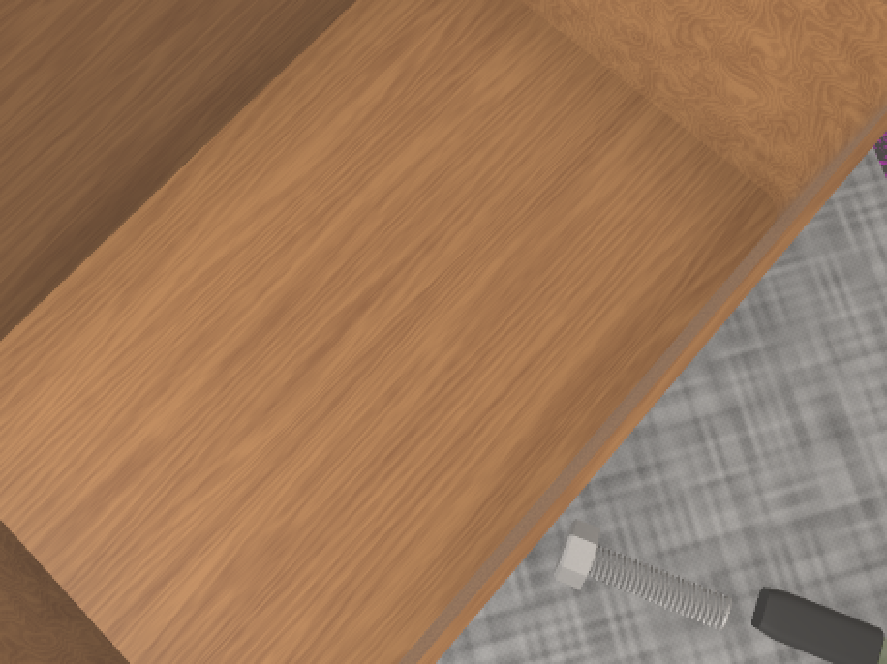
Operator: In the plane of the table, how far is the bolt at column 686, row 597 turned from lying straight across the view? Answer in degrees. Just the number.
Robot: 22
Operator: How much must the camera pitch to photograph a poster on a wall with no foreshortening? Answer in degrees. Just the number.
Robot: 79
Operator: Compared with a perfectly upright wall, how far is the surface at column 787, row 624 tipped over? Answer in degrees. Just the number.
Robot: 87
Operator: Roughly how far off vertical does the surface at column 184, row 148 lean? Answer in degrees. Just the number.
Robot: 1
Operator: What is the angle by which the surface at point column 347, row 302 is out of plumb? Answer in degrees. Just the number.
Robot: 90
